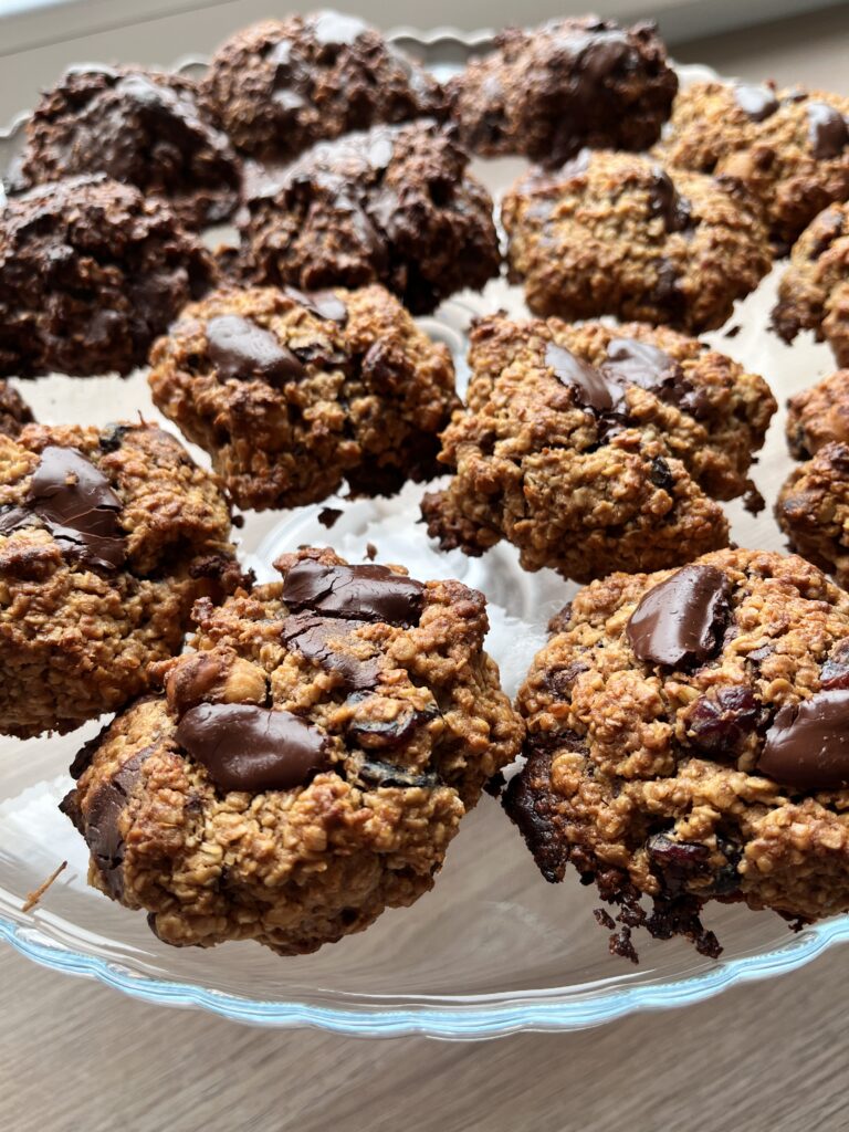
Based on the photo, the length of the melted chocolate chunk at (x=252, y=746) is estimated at 23 mm.
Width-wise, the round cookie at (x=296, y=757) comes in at 70 mm.
